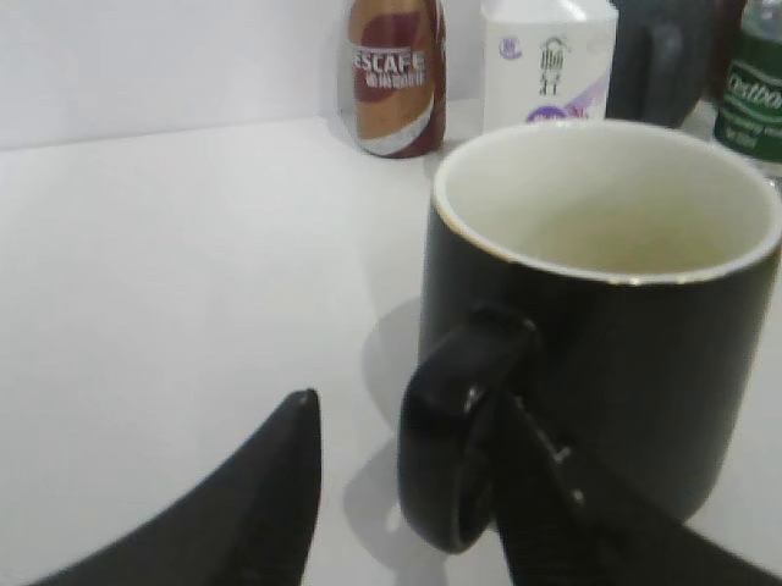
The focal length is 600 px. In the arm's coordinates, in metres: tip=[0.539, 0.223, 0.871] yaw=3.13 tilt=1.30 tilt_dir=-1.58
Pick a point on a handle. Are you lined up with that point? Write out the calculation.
Handle: pixel (458, 453)
Going straight down, the gripper lands at: (405, 449)
Error right in the image ≈ 0.010 m
Error up in the image ≈ -0.007 m
Image right, in the arm's axes = (cos(yaw), sin(yaw)) = (cos(3.13), sin(3.13)) = (-1.000, 0.012)
Image up, in the arm's axes = (-sin(yaw), cos(yaw)) = (-0.012, -1.000)
Move = error right · image right + error up · image up = 0.010 · (-1.000, 0.012) + (-0.007) · (-0.012, -1.000) = (-0.010, 0.007) m
New position = tip + move = (0.539, 0.223) + (-0.010, 0.007) = (0.529, 0.230) m
Distance to move = √((-0.010)² + 0.007²) = 0.012 m
Lined up (within 0.02 m)? 0.012 < 0.02, so yes
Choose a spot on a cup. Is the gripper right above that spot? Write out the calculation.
Cup: pixel (611, 307)
Going straight down, the gripper lands at: (405, 449)
Error right in the image ≈ 0.039 m
Error up in the image ≈ 0.011 m
Image right, in the arm's axes = (cos(yaw), sin(yaw)) = (cos(3.13), sin(3.13)) = (-1.000, 0.012)
Image up, in the arm's axes = (-sin(yaw), cos(yaw)) = (-0.012, -1.000)
Move = error right · image right + error up · image up = 0.039 · (-1.000, 0.012) + 0.011 · (-0.012, -1.000) = (-0.039, -0.011) m
New position = tip + move = (0.539, 0.223) + (-0.039, -0.011) = (0.500, 0.212) m
Distance to move = √((-0.039)² + (-0.011)²) = 0.041 m
Lined up (within 0.02 m)? 0.041 ≥ 0.02, so no
